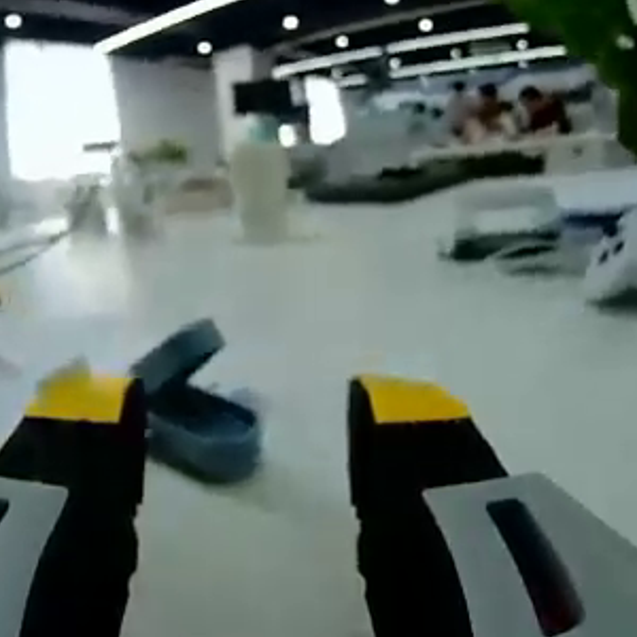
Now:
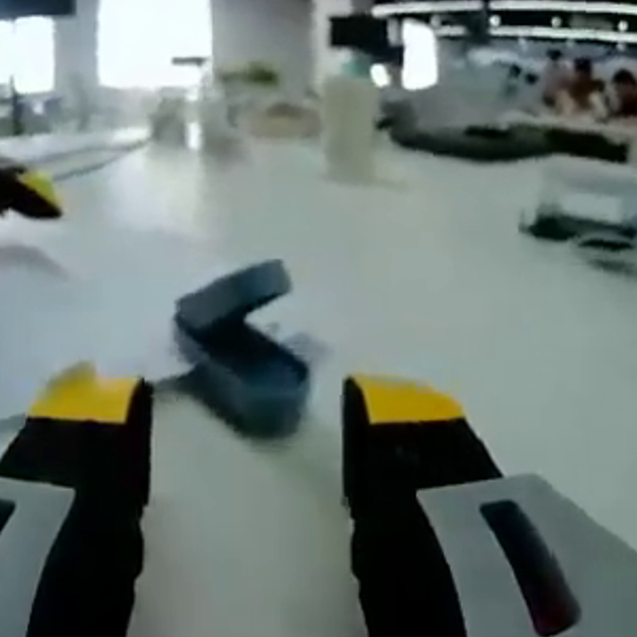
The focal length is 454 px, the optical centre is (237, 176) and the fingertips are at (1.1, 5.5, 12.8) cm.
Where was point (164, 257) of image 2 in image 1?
[100, 339]
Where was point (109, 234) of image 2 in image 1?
[43, 323]
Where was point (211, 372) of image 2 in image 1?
[163, 432]
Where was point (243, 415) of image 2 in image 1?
[199, 464]
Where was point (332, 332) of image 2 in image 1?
[272, 383]
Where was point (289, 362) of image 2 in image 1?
[237, 412]
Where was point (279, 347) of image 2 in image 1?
[224, 401]
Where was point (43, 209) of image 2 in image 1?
out of view
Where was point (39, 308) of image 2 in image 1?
out of view
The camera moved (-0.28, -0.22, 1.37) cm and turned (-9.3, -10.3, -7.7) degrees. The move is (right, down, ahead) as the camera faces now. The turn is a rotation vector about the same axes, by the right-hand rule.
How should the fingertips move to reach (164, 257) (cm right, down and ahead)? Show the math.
Same point in image 1: (100, 339)
Lens distortion: too large to triangulate
Depth by eye ≈ 30.4 cm
Right of the camera ≈ -5.0 cm
Down from the camera ≈ 5.6 cm
From the fingertips = (right, down, depth) - fingertips = (-5.0, 5.6, 30.4) - (1.1, 5.5, 12.8) = (-6.1, 0.1, 17.6) cm
Between the fingers? no
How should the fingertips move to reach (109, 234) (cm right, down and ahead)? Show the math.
Same point in image 1: (43, 323)
Lens distortion: too large to triangulate
Depth by eye ≈ 35.1 cm
Right of the camera ≈ -10.3 cm
Down from the camera ≈ 4.7 cm
From the fingertips = (right, down, depth) - fingertips = (-10.3, 4.7, 35.1) - (1.1, 5.5, 12.8) = (-11.4, -0.8, 22.3) cm
Between the fingers? no
